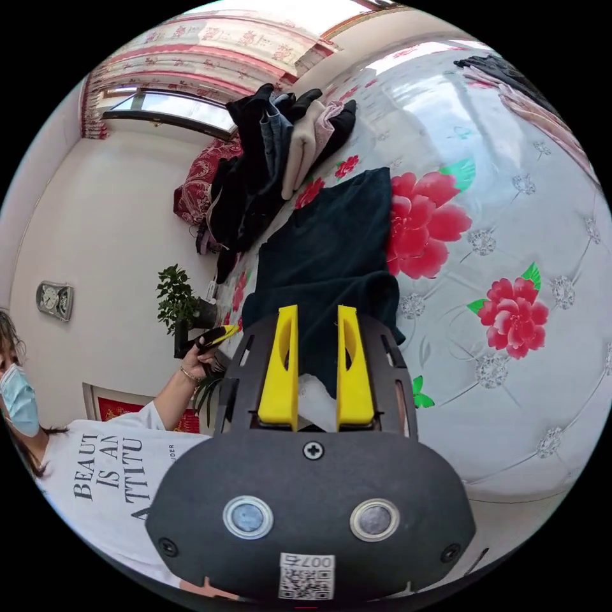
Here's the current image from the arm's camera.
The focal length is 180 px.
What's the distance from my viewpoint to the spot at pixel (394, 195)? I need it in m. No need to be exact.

It's roughly 0.28 metres from the lens.

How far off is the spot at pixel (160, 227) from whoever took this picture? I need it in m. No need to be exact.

1.35 metres from the camera.

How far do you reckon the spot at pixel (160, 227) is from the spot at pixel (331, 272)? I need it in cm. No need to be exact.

Looks like 198 centimetres.

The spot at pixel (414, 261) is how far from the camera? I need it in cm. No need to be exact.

It's about 24 centimetres away.

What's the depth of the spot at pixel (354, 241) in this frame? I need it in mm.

About 334 millimetres.

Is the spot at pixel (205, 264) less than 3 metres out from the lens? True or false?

True.

